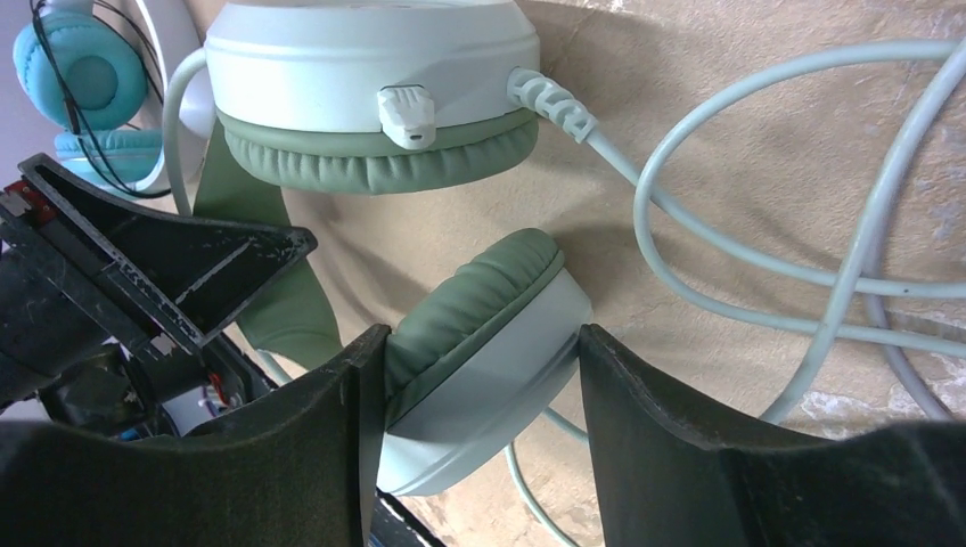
**How far is the padded strap near (286, 321) laterally from where the fingertips are (inches)? Digits only. Use signs: + is left.**
4.1

**how far do I still have to push forward to be even with the padded strap near (286, 321)
Answer in inches. Digits only.**
2.4

**How far left or right of the fingertips is the thin black headset (inches)? Digits only. Count left as positive.**
11.7

